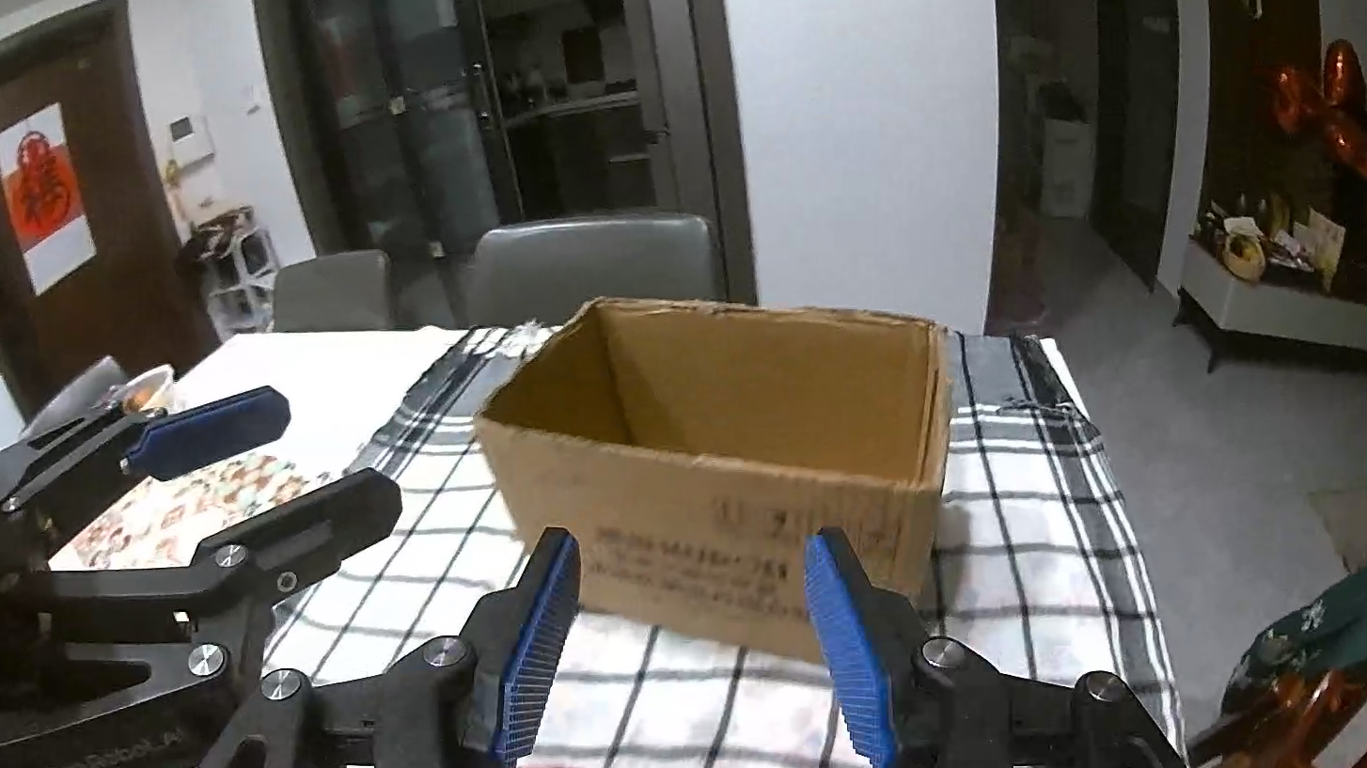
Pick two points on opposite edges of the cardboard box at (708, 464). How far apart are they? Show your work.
Physical span: about 20.3 cm
Opposite edges: (696, 635), (721, 304)
Apparent span = sqrt((721 - 696)^2 + (635 - 304)^2) = 332 px
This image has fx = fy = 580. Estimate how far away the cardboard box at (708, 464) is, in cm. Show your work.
Distance = focal length * physical span / apparent span = 580 * 20.3 / 332 = 35.5 cm
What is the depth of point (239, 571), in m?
0.08
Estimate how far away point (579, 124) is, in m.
3.27
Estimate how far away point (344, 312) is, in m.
0.85
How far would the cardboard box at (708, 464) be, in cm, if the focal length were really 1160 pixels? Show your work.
Distance = focal length * physical span / apparent span = 1160 * 20.3 / 332 = 70.9 cm
